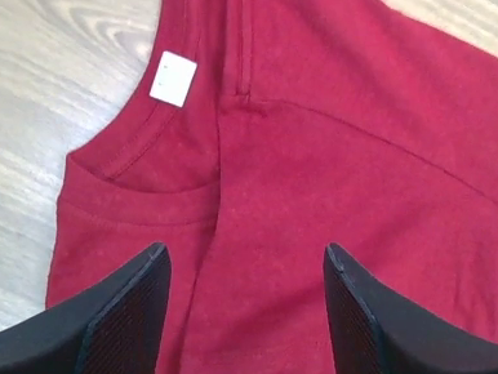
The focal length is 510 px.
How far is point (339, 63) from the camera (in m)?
0.309
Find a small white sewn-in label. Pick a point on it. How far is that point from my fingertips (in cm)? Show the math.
Where the fingertips would meet: at (243, 255), depth ≈ 14.9 cm
Small white sewn-in label: at (174, 75), depth ≈ 28.9 cm
Forward = object depth - fingertip depth = 28.9 - 14.9 = 14.0 cm
Right of the fingertips ≈ -4.5 cm
Down from the fingertips ≈ -8.5 cm
Total distance = √(forward² + right² + down²) = √(14.0² + (-4.5)² + (-8.5)²) = 17.0 cm
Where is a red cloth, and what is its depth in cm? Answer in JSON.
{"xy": [341, 121], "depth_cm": 30.6}
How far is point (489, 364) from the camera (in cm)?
6.3
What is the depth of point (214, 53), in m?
0.299
